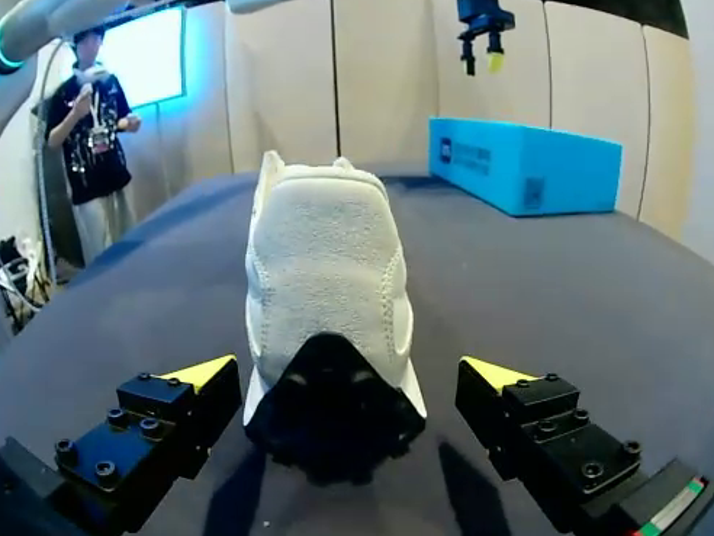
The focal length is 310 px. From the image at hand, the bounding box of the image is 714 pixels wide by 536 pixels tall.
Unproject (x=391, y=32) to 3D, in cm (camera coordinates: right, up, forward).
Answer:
(20.9, 135.9, 138.3)

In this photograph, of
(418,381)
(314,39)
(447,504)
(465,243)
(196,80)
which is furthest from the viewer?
(196,80)

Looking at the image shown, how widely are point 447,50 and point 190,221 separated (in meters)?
1.89

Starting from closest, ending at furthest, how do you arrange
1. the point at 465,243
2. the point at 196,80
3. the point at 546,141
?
the point at 465,243 → the point at 546,141 → the point at 196,80

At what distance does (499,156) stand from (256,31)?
1.76 meters

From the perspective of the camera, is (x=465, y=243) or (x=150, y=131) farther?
(x=150, y=131)

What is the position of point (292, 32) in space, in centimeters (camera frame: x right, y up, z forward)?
(-35.5, 130.8, 130.8)

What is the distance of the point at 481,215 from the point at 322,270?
40.4 centimetres

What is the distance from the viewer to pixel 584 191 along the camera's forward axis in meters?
0.42

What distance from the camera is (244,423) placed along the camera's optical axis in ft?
0.45

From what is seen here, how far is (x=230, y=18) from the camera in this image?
4.424 feet

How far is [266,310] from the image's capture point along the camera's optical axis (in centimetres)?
9.4

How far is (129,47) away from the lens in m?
1.15

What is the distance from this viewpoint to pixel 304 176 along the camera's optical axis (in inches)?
3.33

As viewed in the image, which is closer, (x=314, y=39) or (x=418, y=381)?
(x=418, y=381)

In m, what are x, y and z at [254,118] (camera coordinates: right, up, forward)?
(-0.619, 0.901, 1.619)

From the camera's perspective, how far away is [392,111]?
1.61 meters

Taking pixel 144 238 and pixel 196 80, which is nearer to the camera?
pixel 144 238

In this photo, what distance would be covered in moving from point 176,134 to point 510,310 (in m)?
2.06

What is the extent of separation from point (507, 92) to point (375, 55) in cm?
88.1

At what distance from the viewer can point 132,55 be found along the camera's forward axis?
3.913 feet

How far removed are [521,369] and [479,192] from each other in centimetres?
40.9

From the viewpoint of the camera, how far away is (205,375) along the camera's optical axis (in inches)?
3.89
